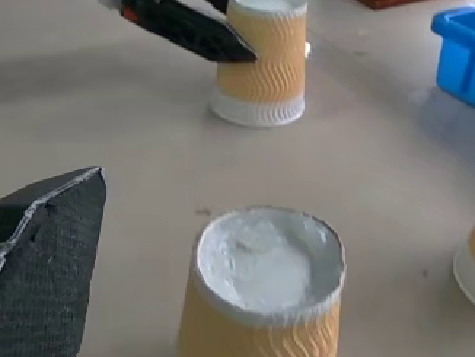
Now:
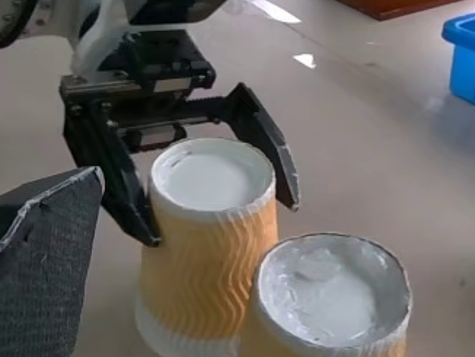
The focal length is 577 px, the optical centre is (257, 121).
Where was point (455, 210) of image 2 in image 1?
[425, 201]
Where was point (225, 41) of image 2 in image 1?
hidden
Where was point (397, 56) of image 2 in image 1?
[387, 45]
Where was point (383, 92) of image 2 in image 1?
[369, 81]
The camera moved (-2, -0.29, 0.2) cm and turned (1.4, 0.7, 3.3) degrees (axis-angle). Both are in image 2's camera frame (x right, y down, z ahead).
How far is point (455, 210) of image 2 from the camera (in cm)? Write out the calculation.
Match in image 1: (425, 201)
Lens distortion: small
Without the rotation = (425, 201) rotated by (-1.4, -0.7, -3.3) degrees = (423, 205)
Disparity in x = 423 - 455 = -32 px
Pixels from centre = 423 - 257 = 166 px
Depth = (focal length * move right - pixels from centre * move ahead) / disparity = (577 * (-2) - 166 * 0.2) / (-32) = (-1154 - 33.2) / (-32) = -1187.2 / (-32) = 37.1 cm
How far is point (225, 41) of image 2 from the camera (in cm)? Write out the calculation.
Match in image 1: hidden, so can't triangulate
Estimated depth: about 55.8 cm
